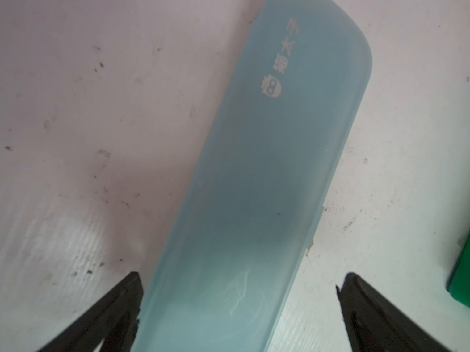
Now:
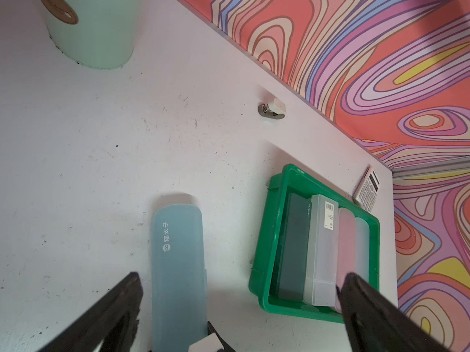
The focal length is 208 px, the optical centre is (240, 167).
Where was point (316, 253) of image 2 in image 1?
out of view
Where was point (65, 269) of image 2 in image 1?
[142, 148]
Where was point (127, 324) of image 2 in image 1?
on the gripper
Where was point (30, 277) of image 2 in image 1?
[68, 142]
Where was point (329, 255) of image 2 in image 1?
out of view
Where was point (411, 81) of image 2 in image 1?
out of view
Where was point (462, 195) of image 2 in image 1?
out of view
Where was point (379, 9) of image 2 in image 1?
out of view
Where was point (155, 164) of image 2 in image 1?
out of view
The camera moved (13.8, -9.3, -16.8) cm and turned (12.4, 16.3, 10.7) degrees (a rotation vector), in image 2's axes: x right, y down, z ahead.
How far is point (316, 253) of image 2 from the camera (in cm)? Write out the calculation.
Match in image 1: out of view, so can't triangulate
Depth ~ 44.7 cm
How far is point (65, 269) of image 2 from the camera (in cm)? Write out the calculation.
Match in image 1: (142, 148)
Lens distortion: small, but non-square pixels can throw off triangulation
Depth ~ 25.2 cm
